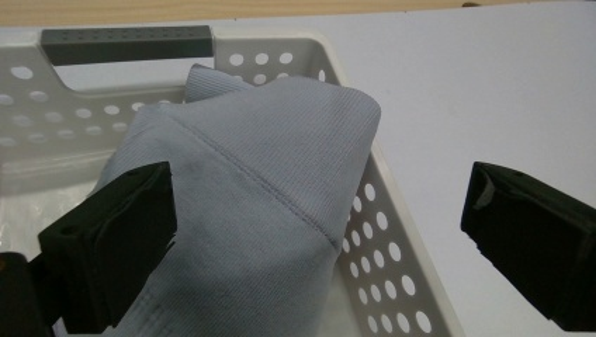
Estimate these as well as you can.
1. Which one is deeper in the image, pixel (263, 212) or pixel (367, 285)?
Pixel (367, 285)
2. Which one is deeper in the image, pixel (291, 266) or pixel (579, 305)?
Pixel (291, 266)
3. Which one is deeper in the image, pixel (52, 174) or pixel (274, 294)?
Pixel (52, 174)
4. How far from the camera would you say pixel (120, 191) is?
71 mm
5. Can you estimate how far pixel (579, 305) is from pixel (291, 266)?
78 mm
